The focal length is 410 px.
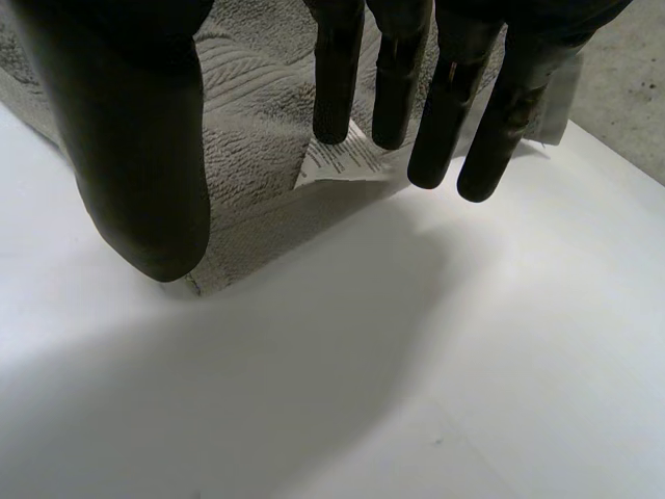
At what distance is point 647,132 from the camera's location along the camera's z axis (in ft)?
1.626

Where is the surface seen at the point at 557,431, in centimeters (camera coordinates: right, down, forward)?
(8.4, 6.8, 14.9)

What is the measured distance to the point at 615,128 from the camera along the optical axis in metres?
0.516

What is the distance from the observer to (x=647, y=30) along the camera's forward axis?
47.3 centimetres

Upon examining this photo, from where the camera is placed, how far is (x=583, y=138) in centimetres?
48.7

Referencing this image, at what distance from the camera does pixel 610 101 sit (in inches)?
20.22

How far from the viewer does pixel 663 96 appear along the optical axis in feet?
1.570

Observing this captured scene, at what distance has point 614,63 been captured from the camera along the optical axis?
501 mm

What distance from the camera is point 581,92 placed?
0.531m

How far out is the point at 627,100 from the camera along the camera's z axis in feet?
1.647

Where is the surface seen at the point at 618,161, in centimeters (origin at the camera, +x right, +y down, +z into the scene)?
(34.3, -10.0, 47.9)
